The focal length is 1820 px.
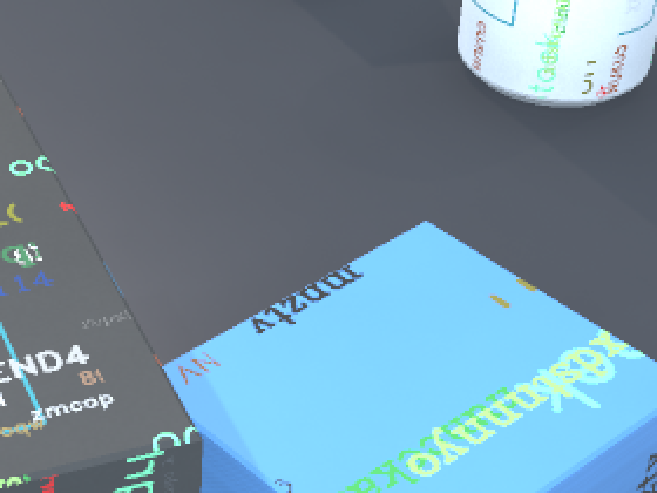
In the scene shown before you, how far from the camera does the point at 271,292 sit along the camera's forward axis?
431 millimetres

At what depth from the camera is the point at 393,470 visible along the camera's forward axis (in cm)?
34.7

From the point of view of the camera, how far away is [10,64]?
50.5cm

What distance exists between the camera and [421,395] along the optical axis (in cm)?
36.5

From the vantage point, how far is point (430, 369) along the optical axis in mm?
372

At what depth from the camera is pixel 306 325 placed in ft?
1.247

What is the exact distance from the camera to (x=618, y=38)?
1.610 feet

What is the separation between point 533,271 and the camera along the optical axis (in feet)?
1.460
